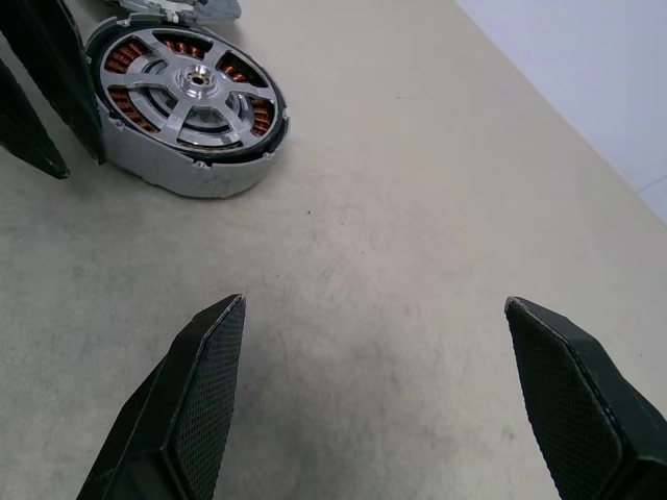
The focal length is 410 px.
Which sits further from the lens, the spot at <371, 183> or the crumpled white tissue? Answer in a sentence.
I can't find the crumpled white tissue in this picture.

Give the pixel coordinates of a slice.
I don't see any slice in this image.

